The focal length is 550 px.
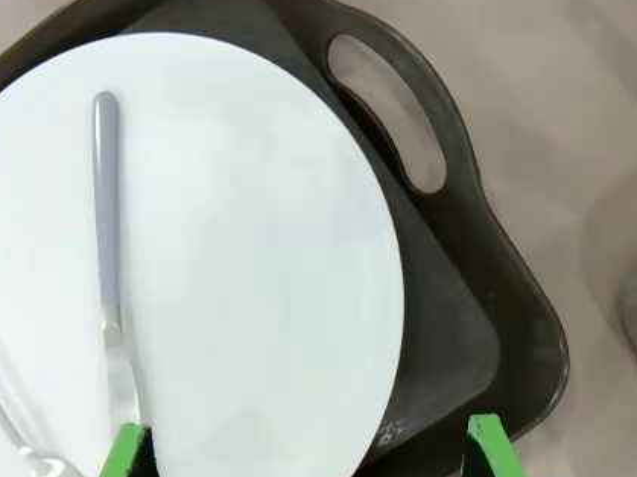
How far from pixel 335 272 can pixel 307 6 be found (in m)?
0.127

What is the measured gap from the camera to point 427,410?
0.223m

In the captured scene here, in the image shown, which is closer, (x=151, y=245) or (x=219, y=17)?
(x=151, y=245)

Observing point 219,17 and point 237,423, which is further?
point 219,17

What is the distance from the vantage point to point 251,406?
21.9 cm

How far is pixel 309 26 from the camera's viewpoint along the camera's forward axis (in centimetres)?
25.2

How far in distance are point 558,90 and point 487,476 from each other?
8.02 inches

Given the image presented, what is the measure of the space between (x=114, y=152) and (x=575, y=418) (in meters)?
0.245

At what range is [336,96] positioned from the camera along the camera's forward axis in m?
0.257

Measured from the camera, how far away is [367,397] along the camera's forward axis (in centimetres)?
20.9

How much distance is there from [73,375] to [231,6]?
7.85 inches

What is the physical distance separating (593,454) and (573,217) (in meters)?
0.110

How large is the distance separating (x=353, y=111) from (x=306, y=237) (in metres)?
0.069

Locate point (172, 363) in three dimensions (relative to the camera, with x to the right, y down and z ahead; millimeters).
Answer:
(-63, 53, 226)

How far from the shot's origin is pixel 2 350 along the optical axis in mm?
232

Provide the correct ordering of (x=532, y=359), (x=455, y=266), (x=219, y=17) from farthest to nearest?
(x=219, y=17)
(x=455, y=266)
(x=532, y=359)

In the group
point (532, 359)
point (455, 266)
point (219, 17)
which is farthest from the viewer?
point (219, 17)

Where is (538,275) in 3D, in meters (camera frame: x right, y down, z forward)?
(0.099, 0.016, 0.234)

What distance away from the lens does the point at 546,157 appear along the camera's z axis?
0.244m

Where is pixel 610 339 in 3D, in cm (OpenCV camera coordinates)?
(13.4, 4.4, 22.6)

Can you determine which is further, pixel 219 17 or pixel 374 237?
pixel 219 17

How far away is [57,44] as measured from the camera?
0.850 ft

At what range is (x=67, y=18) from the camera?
254 mm
